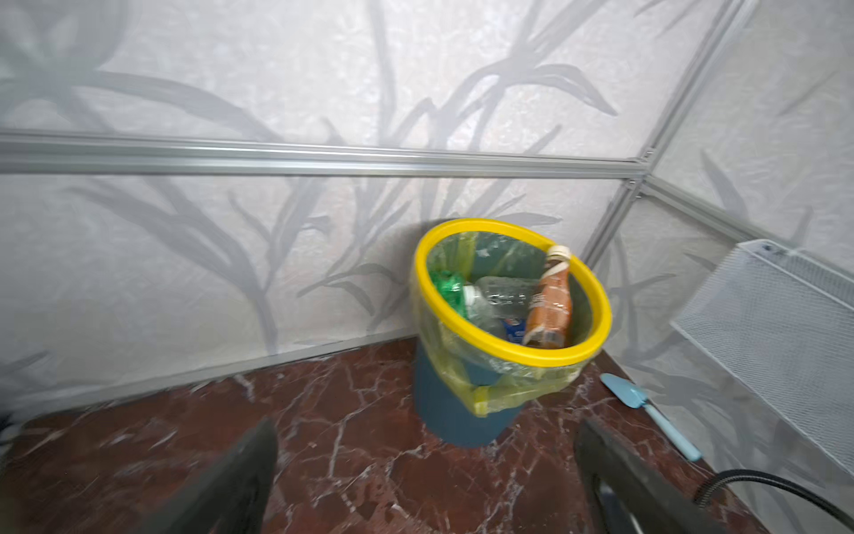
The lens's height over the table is 21 inches.
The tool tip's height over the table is 18 inches.
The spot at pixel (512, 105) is 18 inches above the table.
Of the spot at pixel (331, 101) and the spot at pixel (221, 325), the spot at pixel (331, 101) is higher.
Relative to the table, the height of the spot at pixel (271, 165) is 15 inches.
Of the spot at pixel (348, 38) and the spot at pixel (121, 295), the spot at pixel (348, 38) is higher.
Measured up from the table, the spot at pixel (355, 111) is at 17 inches.
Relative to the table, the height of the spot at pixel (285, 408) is 0 inches.
